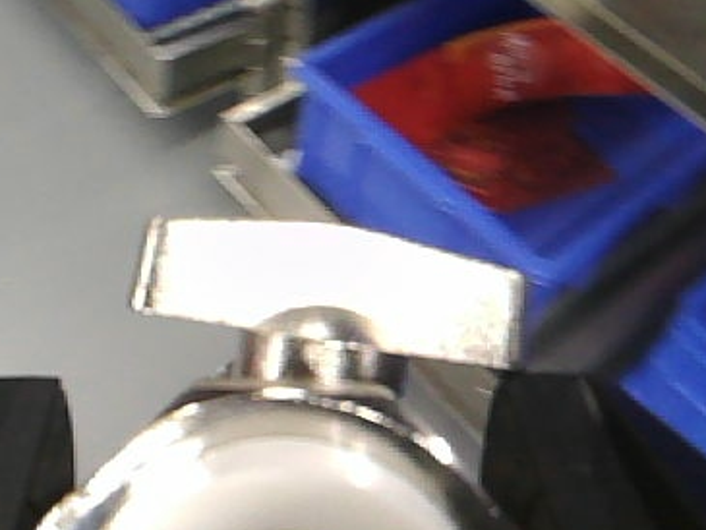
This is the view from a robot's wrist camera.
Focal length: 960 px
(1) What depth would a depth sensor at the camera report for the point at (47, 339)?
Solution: It's about 115.1 cm away.
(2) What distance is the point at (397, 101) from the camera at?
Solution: Its depth is about 124.0 cm.
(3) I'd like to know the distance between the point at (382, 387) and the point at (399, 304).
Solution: 1.4 cm
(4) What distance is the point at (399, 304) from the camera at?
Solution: Looks like 12.7 cm.
